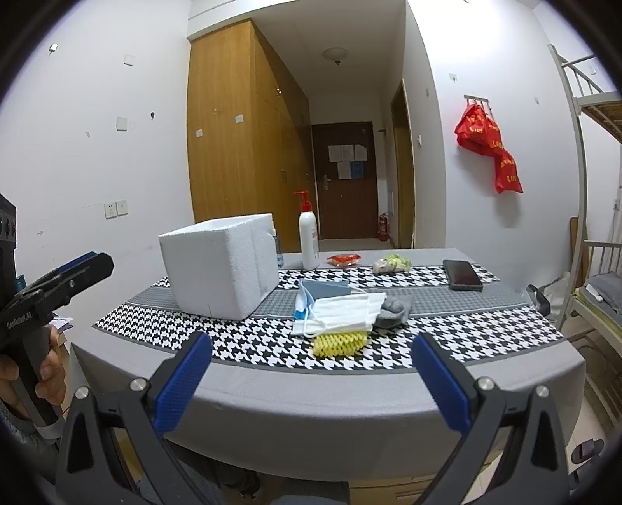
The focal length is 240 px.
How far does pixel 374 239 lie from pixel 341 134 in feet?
6.215

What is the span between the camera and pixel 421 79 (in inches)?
48.37

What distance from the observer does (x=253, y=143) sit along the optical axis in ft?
4.888

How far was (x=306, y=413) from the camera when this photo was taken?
207mm

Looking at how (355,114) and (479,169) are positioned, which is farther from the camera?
(355,114)

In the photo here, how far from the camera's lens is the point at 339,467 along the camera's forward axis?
0.685 feet

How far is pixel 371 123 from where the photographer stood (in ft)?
11.261

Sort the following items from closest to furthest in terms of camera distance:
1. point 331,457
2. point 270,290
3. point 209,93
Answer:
1. point 331,457
2. point 270,290
3. point 209,93

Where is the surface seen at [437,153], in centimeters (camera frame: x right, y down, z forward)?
(85.5, -75.3, 133.1)

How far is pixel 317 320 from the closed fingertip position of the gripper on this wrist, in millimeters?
210

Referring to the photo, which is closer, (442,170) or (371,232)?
(442,170)

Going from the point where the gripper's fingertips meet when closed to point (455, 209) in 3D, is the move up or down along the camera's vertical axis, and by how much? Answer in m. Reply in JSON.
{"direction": "up", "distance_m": 0.385}

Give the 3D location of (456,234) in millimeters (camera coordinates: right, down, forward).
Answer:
(948, -192, 1338)

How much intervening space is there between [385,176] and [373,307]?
12.743 ft

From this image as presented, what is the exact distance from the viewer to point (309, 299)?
0.372 meters

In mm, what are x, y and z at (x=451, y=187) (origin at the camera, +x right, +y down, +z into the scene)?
(879, -480, 1253)

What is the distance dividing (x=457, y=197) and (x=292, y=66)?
2.527 metres

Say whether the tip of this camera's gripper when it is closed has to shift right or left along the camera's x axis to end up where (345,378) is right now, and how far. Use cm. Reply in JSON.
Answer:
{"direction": "right", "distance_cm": 3.8}

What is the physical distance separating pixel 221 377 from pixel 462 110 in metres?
1.760

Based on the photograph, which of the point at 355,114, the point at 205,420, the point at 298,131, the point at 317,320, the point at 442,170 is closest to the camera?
the point at 205,420

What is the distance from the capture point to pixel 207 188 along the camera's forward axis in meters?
1.648

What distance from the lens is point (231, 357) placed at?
0.301 meters

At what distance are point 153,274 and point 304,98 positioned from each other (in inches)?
133.12

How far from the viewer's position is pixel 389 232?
12.209 feet

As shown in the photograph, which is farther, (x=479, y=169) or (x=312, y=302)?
(x=479, y=169)

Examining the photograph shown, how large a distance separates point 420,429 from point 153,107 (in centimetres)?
196.7

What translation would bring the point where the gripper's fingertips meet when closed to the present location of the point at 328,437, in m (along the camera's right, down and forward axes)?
(0.017, 0.147, 0.073)
